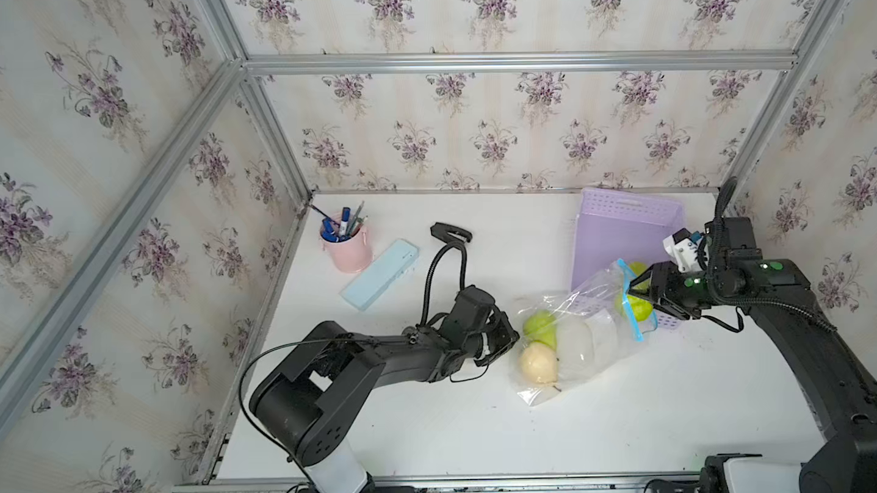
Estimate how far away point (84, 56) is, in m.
0.62
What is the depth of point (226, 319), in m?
0.94
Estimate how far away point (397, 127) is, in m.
1.12
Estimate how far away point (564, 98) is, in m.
1.07
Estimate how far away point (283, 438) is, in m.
0.46
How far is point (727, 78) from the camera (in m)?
1.03
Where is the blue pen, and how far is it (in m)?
(346, 212), 1.017 m
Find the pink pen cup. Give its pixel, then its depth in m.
(354, 254), 1.028 m
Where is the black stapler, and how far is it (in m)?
(442, 232), 1.117 m
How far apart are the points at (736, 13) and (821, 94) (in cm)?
24.6
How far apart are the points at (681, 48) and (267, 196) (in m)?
1.03
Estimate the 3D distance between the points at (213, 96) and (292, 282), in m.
0.43
